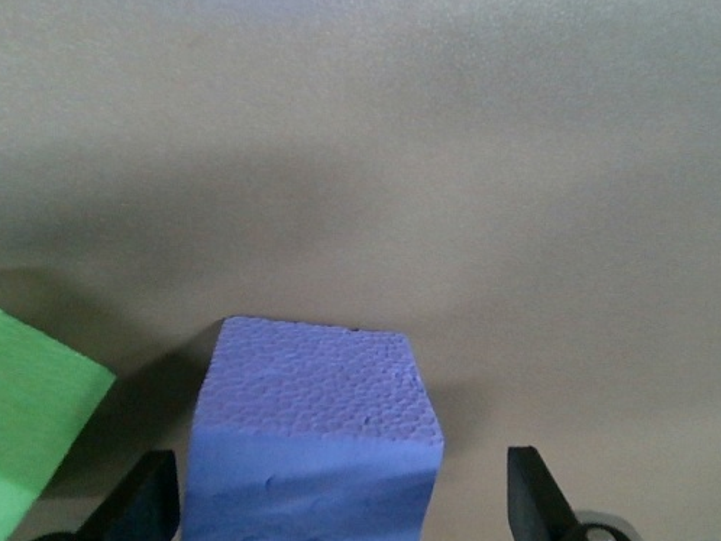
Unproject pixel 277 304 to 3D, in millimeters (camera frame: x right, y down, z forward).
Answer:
(-26, 11, 181)

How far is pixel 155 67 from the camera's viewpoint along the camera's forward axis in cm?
15.5

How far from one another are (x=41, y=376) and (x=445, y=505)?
146 mm

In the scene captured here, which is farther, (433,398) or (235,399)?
(433,398)

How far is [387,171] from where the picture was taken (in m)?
0.170

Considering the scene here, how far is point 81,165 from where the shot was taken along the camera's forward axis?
0.162 m

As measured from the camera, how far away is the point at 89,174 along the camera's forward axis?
0.163 meters

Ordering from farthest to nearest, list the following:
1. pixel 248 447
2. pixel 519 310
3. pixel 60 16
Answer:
pixel 519 310, pixel 60 16, pixel 248 447

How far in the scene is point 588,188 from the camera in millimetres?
177

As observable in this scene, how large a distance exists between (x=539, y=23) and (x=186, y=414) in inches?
6.53

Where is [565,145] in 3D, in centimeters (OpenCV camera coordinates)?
(6.4, -3.9, 17.2)

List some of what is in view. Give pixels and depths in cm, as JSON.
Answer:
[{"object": "purple foam cube", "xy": [313, 476], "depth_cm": 13.0}]

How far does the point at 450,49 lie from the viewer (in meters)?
0.160

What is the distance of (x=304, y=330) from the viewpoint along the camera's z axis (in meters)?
0.178

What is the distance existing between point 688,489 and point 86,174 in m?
0.249

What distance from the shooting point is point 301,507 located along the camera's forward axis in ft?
0.436

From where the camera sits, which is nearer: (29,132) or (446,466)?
(29,132)

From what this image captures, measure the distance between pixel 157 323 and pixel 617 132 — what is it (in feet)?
0.516
